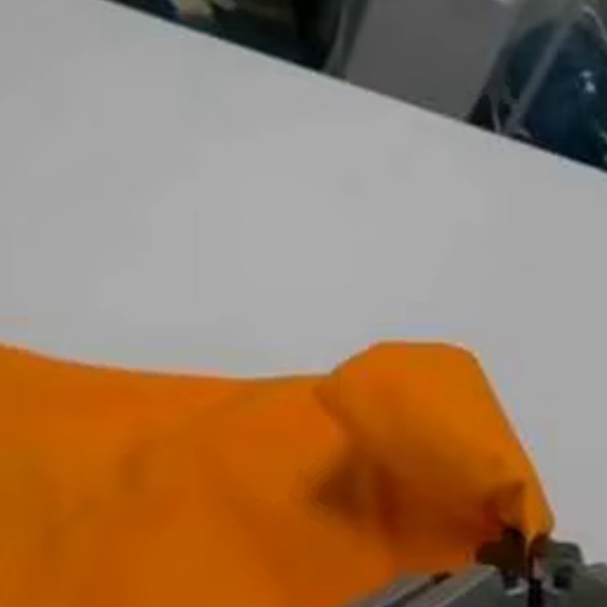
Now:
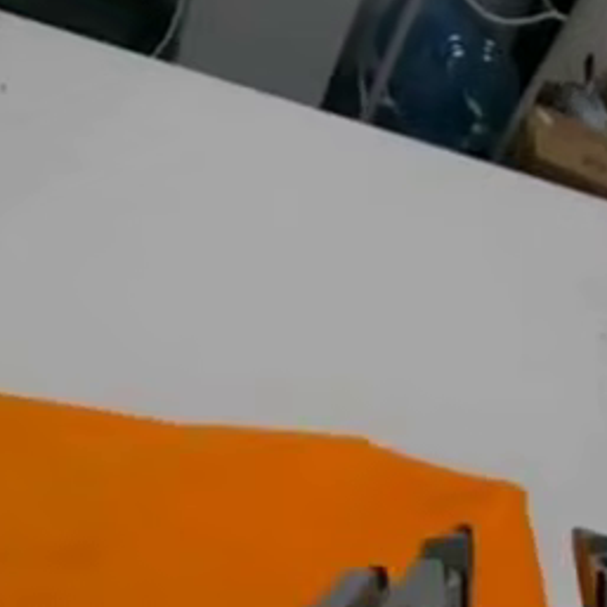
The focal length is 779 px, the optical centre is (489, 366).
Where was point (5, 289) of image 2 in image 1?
[447, 319]
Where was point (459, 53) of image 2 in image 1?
[590, 87]
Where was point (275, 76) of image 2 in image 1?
[423, 108]
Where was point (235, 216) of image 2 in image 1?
[568, 262]
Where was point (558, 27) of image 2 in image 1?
out of view
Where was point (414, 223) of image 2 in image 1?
out of view
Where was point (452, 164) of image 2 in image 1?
out of view
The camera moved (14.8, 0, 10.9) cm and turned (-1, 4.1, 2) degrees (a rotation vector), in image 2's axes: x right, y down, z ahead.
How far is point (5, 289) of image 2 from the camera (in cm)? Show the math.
Match in image 1: (447, 319)
Lens distortion: small
Corrected for the turn = (447, 319) rotated by (1, -4.1, -2) degrees = (389, 307)
Disparity in x = 389 − 5 = 384 px
Pixels from centre = 389 − 489 = -100 px
Depth = (focal length × move right − pixels from centre × move ahead) ÷ disparity = (779 × 14.8 − (-100) × 10.9) ÷ 384 = (11529.2 − (-1090)) ÷ 384 = 12619.2 ÷ 384 = 32.9 cm
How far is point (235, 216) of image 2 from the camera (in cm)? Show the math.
Match in image 1: (568, 262)
Lens distortion: small
Corrected for the turn = (568, 262) rotated by (1, -4.1, -2) degrees = (508, 247)
Disparity in x = 508 − 235 = 273 px
Pixels from centre = 508 − 489 = 19 px
Depth = (focal length × move right − pixels from centre × move ahead) ÷ disparity = (779 × 14.8 − 19 × 10.9) ÷ 273 = (11529.2 − 207.1) ÷ 273 = 11322.1 ÷ 273 = 41.5 cm
